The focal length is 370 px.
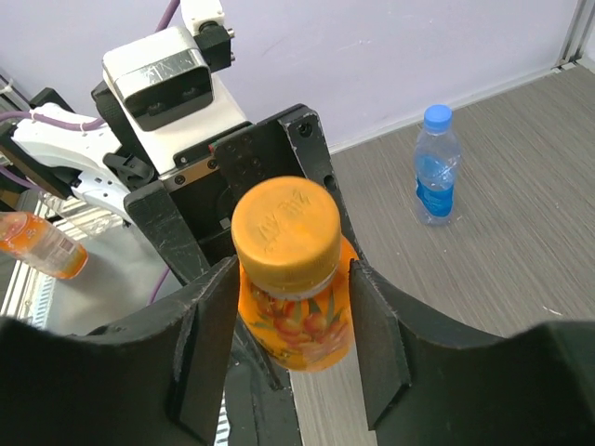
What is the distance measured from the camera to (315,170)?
0.203m

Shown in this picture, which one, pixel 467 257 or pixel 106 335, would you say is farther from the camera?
pixel 467 257

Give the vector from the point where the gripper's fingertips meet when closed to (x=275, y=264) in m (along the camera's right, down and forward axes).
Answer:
(-0.005, -0.005, -0.032)

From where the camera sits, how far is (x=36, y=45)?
1.843 feet

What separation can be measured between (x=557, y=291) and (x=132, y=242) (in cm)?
76.1

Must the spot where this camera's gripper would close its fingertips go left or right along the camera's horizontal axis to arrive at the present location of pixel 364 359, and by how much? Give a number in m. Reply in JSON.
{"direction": "right", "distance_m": 0.023}

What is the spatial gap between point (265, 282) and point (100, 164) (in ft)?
0.968

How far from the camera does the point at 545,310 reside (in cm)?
48.8

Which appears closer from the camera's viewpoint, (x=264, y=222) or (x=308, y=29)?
(x=264, y=222)

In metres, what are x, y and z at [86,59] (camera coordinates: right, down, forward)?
(-0.348, -0.267, 0.591)

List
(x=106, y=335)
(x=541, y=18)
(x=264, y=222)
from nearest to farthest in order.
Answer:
1. (x=106, y=335)
2. (x=264, y=222)
3. (x=541, y=18)

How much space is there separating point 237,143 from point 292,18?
0.507 meters

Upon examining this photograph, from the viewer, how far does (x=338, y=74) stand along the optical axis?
0.704 metres

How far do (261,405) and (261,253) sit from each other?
474 mm

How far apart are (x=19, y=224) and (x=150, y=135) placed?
0.629m

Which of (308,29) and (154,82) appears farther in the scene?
(308,29)

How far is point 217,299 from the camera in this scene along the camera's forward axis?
113 millimetres

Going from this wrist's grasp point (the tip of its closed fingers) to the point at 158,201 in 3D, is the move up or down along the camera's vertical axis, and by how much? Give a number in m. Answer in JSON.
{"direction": "up", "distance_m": 0.028}

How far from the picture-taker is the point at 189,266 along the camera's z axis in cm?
19.1

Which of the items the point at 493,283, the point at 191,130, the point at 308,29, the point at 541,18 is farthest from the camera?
the point at 541,18

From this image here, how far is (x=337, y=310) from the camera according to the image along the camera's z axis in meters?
0.153

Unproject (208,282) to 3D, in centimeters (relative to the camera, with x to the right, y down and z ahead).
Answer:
(-2.7, 1.8, 11.1)

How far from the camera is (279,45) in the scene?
2.094ft

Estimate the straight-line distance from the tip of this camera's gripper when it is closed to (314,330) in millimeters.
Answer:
29

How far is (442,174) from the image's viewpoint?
504 millimetres

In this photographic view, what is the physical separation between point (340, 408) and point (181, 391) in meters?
0.471

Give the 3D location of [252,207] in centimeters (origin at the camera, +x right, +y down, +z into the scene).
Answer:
(-1.6, -0.5, 12.8)
